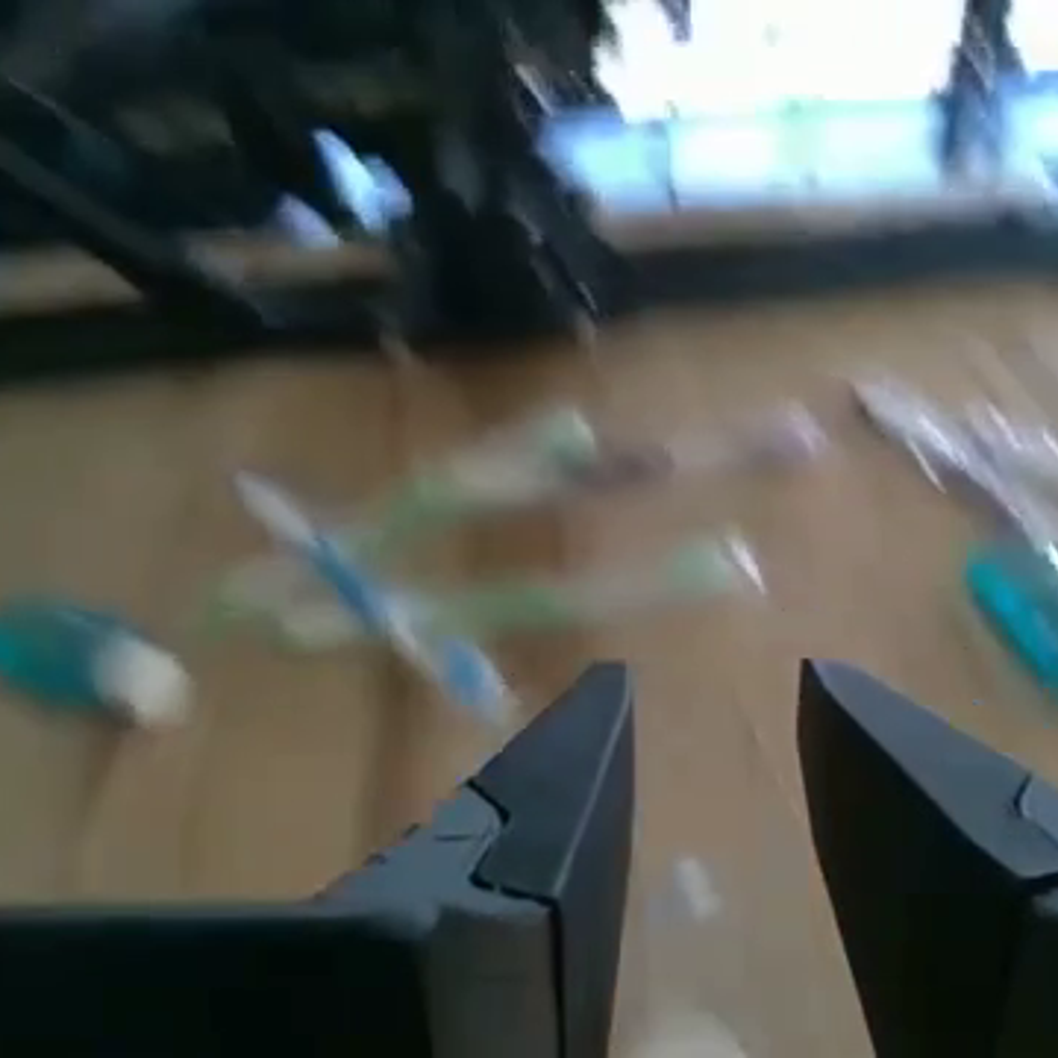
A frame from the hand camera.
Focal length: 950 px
**Question:** What would you say the width of the white cap near column 139, row 674 is?
**Answer:** Around 3.5 cm across.

**Question:** The white cap near column 139, row 674 is how far from the camera?
**Answer:** Estimated at 33.6 cm.

